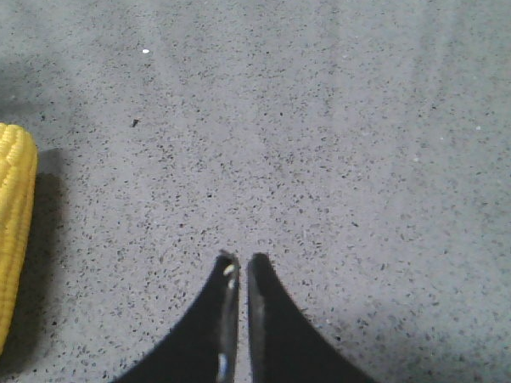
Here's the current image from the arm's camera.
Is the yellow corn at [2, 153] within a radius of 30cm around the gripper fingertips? Yes.
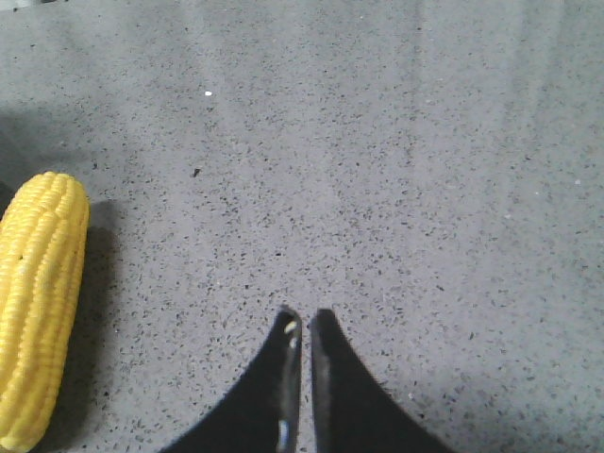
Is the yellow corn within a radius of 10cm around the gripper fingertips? No.
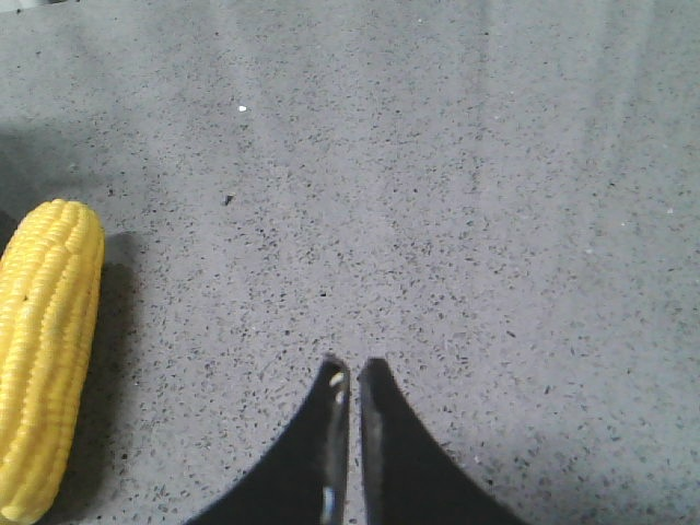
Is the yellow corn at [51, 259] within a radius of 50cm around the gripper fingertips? Yes.
